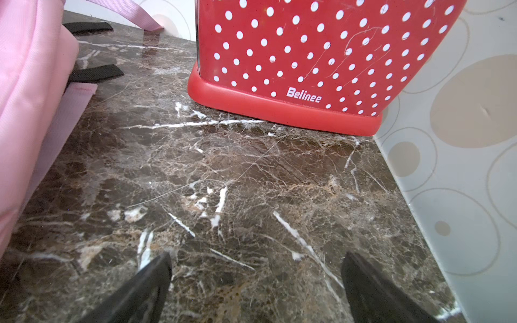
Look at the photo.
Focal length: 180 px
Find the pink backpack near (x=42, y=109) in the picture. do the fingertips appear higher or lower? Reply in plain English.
In the picture, the fingertips appear lower than the pink backpack near (x=42, y=109).
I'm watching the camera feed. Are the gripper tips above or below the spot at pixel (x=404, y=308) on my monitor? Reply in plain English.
The gripper tips appear above the spot at pixel (x=404, y=308) in the picture.
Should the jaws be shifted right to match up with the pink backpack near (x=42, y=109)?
No
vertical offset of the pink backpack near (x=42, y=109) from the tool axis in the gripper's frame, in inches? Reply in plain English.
The gripper's vertical error to the pink backpack near (x=42, y=109), expressed in its own frame, is 2.4 in up.
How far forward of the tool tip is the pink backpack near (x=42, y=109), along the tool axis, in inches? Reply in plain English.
The approach-axis offset between the TCP and the pink backpack near (x=42, y=109) is 2.5 in.
